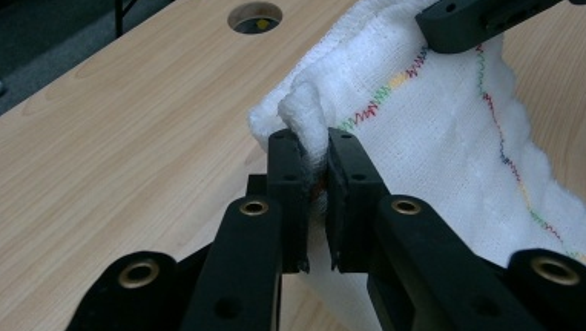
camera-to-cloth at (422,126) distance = 11.6 centimeters
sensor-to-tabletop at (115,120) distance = 23.9 centimeters
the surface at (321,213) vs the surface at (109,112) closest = the surface at (321,213)
